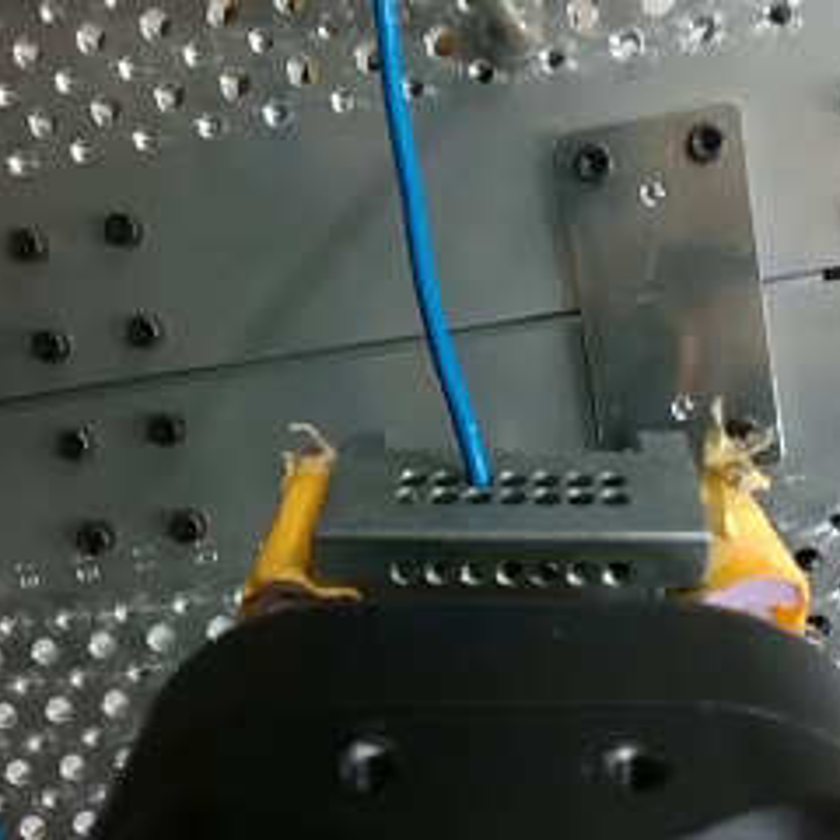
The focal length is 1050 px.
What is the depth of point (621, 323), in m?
0.30
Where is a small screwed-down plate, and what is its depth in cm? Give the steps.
Position in the image: (652, 173)
Edge pixels: (584, 303), (758, 281)
Apparent size = √((758 - 584)² + (303 - 281)²) = 175 px
True size ≈ 4.8 cm
Distance = focal length · true size / apparent size = 1050 · 4.8 / 175 = 28.8 cm
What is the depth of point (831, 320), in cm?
29.1
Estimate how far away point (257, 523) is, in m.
0.32
